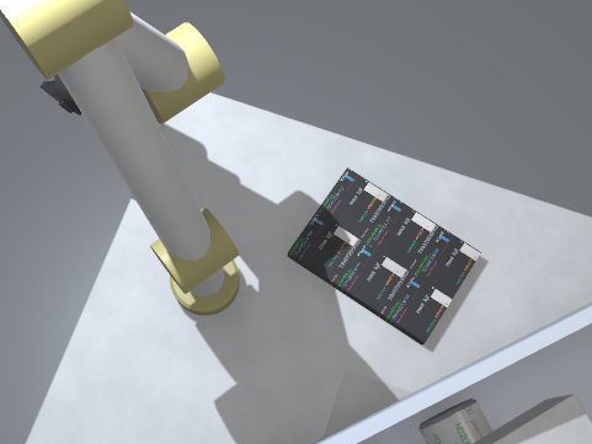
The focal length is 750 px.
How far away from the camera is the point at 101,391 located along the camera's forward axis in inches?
34.71

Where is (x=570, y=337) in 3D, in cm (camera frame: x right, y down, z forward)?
(33.8, 14.3, 91.8)

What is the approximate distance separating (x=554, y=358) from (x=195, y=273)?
0.461 metres

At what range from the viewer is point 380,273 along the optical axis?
915mm

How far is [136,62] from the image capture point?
1.850ft

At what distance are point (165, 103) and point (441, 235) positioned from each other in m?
0.428

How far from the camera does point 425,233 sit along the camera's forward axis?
0.933m

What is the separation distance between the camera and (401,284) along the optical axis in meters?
0.912

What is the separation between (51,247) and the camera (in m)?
1.874

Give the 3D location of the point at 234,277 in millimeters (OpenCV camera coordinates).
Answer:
(-74, 67, 893)

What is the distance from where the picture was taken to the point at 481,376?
26.92 inches

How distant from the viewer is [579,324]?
0.702 m
